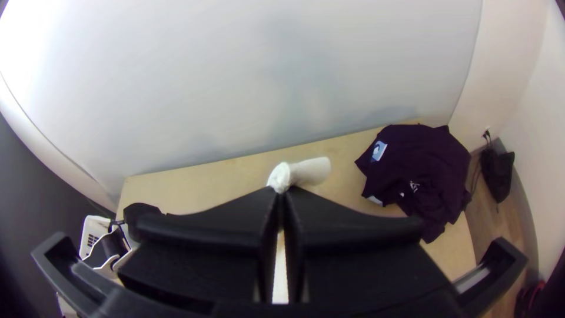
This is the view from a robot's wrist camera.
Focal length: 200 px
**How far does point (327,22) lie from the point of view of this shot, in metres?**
0.370m

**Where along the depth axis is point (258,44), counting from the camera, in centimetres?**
39.9cm

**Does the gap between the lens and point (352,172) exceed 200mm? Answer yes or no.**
yes

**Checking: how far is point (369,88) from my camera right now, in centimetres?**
51.8cm

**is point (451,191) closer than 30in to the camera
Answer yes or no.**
yes

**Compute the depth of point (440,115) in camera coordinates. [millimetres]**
642mm

